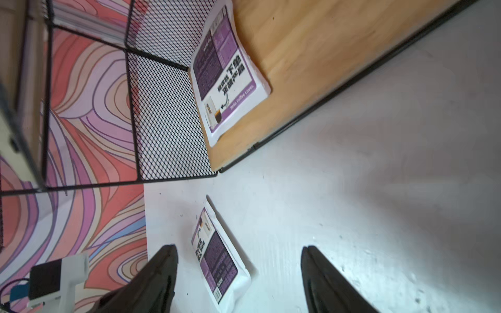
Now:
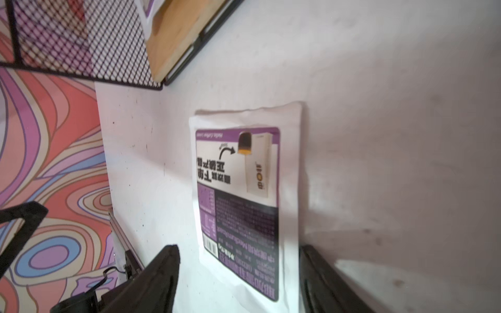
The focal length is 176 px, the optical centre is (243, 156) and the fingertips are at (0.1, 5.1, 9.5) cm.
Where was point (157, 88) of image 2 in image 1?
[213, 174]
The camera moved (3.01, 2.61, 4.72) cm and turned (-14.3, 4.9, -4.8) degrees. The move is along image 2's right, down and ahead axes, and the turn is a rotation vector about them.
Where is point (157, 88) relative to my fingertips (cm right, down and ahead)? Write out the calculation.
In image 1: (213, 174)
Lens distortion: small
Without the rotation = (213, 174) rotated by (14.3, -4.9, 4.8) degrees = (197, 126)
Parallax in x = 197 − 157 = 40 px
Pixels from centre = 197 − 243 = -46 px
Depth = (focal length × move right − pixels from centre × move ahead) ÷ parallax = (176 × 3.01 − (-46) × 4.72) ÷ 40 = (529.76 − (-217.12)) ÷ 40 = 746.88 ÷ 40 = 18.7 cm
Right of the camera ≈ -9.1 cm
Down from the camera ≈ -6.8 cm
Offset = (right, down, depth) − fingertips = (-9.1, -6.8, 18.7) − (0.1, 5.1, 9.5) = (-9.2, -11.9, 9.2) cm
If I closed now, would that point be between the fingertips? no
